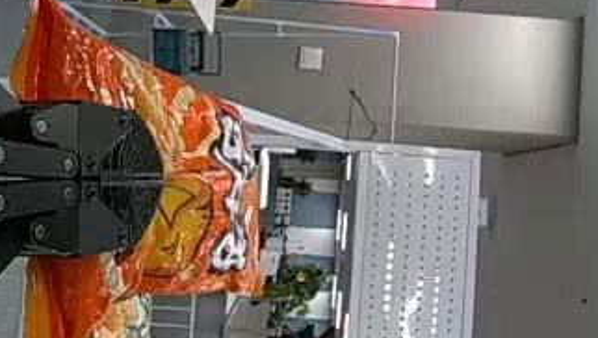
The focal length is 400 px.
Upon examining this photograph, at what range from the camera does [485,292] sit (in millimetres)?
3111

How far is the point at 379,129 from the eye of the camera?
2.281 metres

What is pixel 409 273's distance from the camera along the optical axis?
635 millimetres

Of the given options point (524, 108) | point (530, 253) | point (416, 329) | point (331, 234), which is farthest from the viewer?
point (331, 234)

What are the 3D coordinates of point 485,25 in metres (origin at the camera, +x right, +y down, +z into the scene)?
(1.053, -0.813, 2.280)

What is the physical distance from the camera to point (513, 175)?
2.872 meters

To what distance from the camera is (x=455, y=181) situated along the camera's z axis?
0.640 meters

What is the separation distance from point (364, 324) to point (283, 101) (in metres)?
1.802

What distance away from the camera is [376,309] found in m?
0.629

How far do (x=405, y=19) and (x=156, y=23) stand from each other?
4.424ft

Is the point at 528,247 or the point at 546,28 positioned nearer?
the point at 546,28

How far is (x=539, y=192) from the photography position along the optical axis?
8.318 feet

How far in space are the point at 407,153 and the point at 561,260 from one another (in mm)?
2157

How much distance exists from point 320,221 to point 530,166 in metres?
10.501

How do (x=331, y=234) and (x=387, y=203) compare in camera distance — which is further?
(x=331, y=234)

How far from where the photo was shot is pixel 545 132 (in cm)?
224.0

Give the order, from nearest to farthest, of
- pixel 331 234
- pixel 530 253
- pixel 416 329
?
pixel 416 329 → pixel 530 253 → pixel 331 234

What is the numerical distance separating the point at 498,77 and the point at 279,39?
1.253 meters

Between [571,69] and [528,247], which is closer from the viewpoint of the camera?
[571,69]

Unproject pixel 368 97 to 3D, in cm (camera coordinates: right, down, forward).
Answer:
(39.2, -40.3, 228.5)

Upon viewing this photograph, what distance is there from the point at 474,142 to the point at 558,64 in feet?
2.051

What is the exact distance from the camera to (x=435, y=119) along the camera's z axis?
2265 millimetres

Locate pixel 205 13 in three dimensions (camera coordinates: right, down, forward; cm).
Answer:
(-32.1, -53.1, 138.3)
